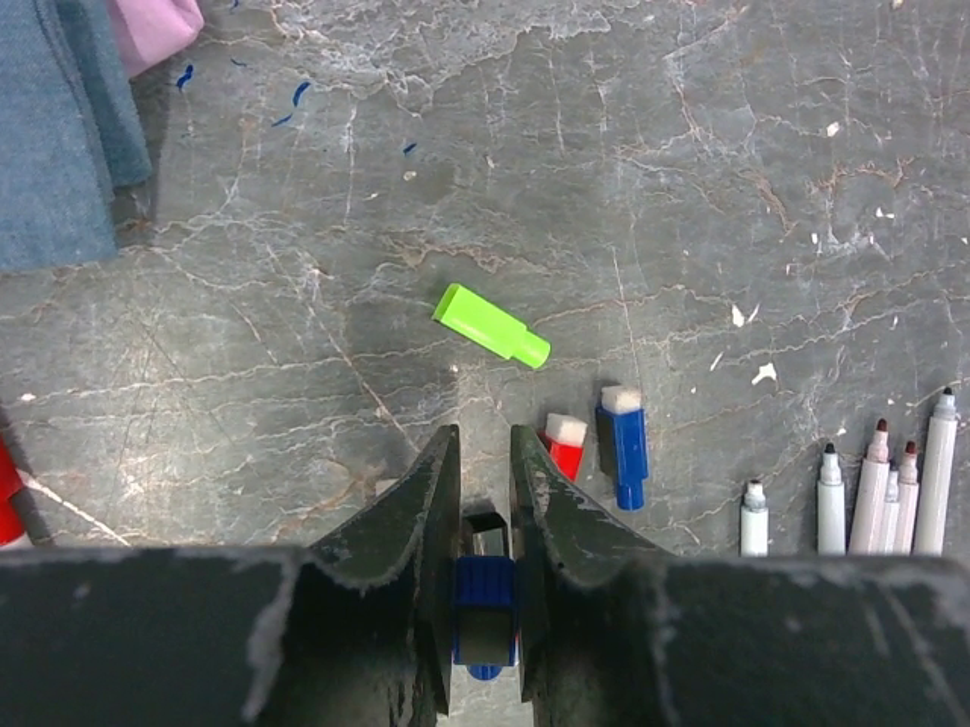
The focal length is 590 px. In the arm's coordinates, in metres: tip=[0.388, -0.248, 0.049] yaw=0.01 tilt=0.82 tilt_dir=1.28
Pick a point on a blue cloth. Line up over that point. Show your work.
Blue cloth: at (71, 143)
Spot straight below the gripper: (452, 414)
Gap right in the picture ≈ -0.086 m
Gap up in the picture ≈ 0.068 m
Picture right, in the arm's axes = (cos(yaw), sin(yaw)) = (cos(0.01), sin(0.01)) = (1.000, 0.010)
Picture up, in the arm's axes = (-sin(yaw), cos(yaw)) = (-0.010, 1.000)
Move = gap right * picture right + gap up * picture up = -0.086 * (1.000, 0.010) + 0.068 * (-0.010, 1.000) = (-0.087, 0.067) m
New position = tip + move = (0.388, -0.248) + (-0.087, 0.067) = (0.301, -0.181) m
Distance to move = sqrt((-0.087)^2 + 0.067^2) = 0.110 m
Lined up before moving (within 0.02 m)? 0.110 >= 0.02, so no
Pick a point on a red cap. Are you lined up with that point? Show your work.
Red cap: at (11, 483)
Spot straight below the gripper: (452, 414)
Gap right in the picture ≈ -0.114 m
Gap up in the picture ≈ -0.009 m
Picture right, in the arm's axes = (cos(yaw), sin(yaw)) = (cos(0.01), sin(0.01)) = (1.000, 0.010)
Picture up, in the arm's axes = (-sin(yaw), cos(yaw)) = (-0.010, 1.000)
Move = gap right * picture right + gap up * picture up = -0.114 * (1.000, 0.010) + (-0.009) * (-0.010, 1.000) = (-0.114, -0.010) m
New position = tip + move = (0.388, -0.248) + (-0.114, -0.010) = (0.274, -0.258) m
Distance to move = sqrt((-0.114)^2 + (-0.010)^2) = 0.114 m
Lined up (within 0.02 m)? 0.114 >= 0.02, so no
